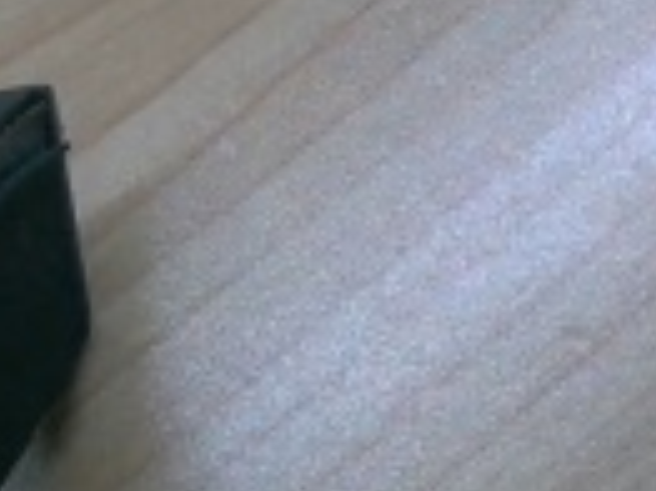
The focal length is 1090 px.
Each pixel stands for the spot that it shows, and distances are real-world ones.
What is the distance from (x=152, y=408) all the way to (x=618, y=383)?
0.133ft

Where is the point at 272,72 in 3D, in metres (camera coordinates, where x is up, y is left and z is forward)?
(0.017, 0.005, 0.108)

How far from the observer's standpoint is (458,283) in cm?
9.9

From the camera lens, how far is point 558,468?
0.093 m

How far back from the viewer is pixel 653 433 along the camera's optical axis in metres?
0.092

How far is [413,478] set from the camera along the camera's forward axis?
0.311 ft

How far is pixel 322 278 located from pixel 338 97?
18 mm

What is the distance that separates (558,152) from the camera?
0.102m

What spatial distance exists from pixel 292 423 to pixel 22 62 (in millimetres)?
45

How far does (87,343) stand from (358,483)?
1.08 inches

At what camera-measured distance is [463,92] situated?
0.105 metres

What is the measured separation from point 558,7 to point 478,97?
0.042 feet

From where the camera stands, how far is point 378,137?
10.5 centimetres

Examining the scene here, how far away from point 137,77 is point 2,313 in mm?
36

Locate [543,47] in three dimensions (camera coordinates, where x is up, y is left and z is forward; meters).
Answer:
(0.020, -0.021, 0.105)

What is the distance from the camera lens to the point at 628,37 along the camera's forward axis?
0.104 meters

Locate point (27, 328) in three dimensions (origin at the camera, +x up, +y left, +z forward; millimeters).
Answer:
(-6, 21, 85)

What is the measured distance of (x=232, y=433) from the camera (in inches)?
3.87
